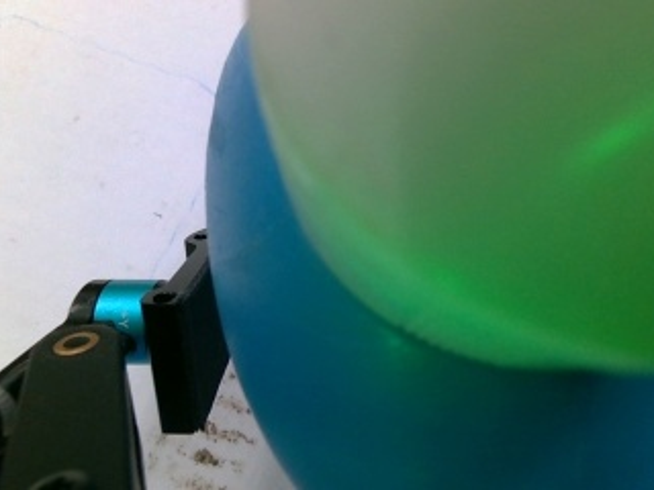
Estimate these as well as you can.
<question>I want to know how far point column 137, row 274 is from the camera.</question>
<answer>I'd say 21.1 cm.</answer>
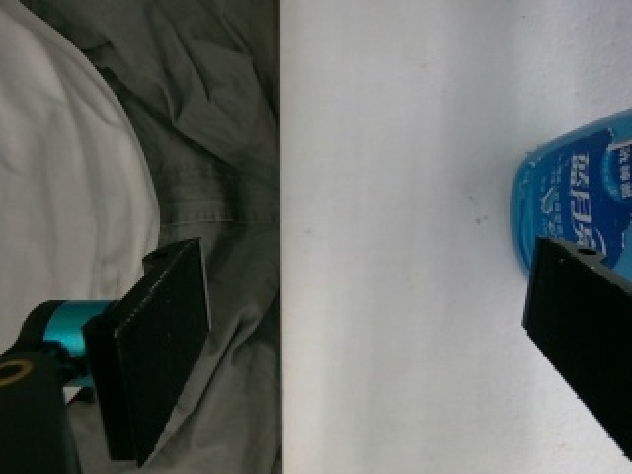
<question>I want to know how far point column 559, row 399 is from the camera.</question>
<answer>I'd say 25.6 cm.</answer>
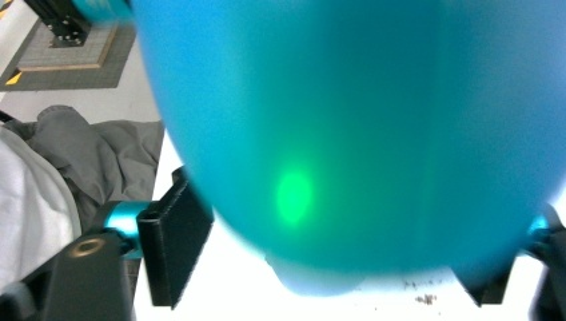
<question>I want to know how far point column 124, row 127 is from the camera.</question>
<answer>I'd say 38.2 cm.</answer>
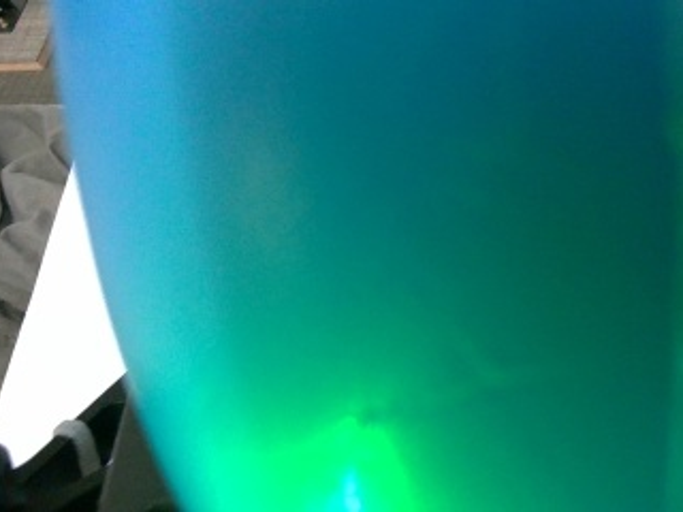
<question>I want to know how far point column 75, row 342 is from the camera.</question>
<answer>I'd say 20.0 cm.</answer>
